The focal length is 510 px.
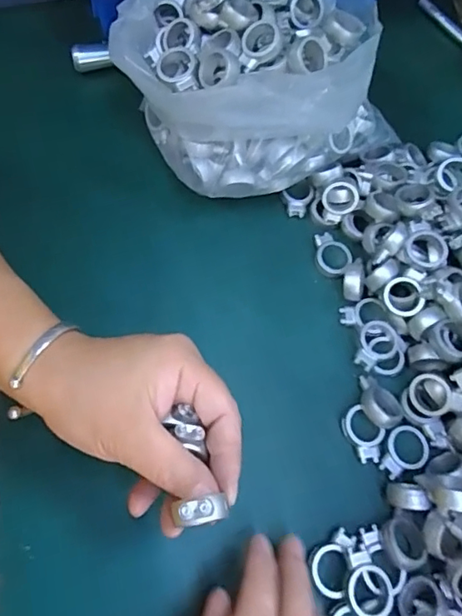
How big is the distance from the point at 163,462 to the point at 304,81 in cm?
21.9

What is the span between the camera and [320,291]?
37.3 cm

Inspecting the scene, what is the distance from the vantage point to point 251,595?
267 millimetres

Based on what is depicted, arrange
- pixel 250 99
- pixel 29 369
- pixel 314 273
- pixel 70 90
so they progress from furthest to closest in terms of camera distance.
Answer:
pixel 70 90 → pixel 314 273 → pixel 250 99 → pixel 29 369

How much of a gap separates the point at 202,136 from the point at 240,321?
0.444ft

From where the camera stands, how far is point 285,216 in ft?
1.270

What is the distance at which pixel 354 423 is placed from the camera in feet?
1.120

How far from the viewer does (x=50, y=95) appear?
0.409 m

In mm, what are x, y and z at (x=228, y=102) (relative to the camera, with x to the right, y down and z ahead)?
(-2, -127, 296)

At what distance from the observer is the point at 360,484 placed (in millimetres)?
338

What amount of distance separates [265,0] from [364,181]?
0.147 meters

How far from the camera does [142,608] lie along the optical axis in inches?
12.15

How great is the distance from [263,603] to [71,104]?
37.4 centimetres

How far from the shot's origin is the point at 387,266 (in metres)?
0.350

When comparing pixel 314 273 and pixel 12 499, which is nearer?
pixel 12 499

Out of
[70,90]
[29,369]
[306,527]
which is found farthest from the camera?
[70,90]

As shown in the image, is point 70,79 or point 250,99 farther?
point 70,79

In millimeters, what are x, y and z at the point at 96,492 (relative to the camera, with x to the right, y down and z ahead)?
(-80, 105, 319)

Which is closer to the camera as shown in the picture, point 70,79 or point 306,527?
point 306,527

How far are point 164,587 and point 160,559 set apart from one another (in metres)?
0.014

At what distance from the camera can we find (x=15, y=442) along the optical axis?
0.322 m

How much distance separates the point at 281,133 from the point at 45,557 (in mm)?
282

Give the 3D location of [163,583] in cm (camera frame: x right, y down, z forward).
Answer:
(-3.9, 15.0, 31.2)
